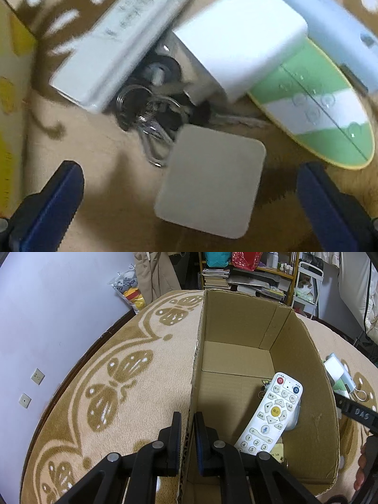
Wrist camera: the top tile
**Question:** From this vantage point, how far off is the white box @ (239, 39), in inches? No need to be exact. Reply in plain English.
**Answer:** From the viewpoint of this photo, the white box @ (239, 39) is 6 inches away.

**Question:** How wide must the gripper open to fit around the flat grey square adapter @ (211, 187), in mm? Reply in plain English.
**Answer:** Side to side, the width of the flat grey square adapter @ (211, 187) is about 47 millimeters.

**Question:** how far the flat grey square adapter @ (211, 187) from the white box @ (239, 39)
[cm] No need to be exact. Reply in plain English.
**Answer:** Going straight from the flat grey square adapter @ (211, 187) to the white box @ (239, 39) covers 8 centimeters.

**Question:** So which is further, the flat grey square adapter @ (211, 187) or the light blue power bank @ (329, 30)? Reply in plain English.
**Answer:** Between the flat grey square adapter @ (211, 187) and the light blue power bank @ (329, 30), the more distant from the lens is the light blue power bank.

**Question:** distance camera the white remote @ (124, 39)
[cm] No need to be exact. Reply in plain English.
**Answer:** From where the picture was taken, the white remote @ (124, 39) is about 17 centimeters away.

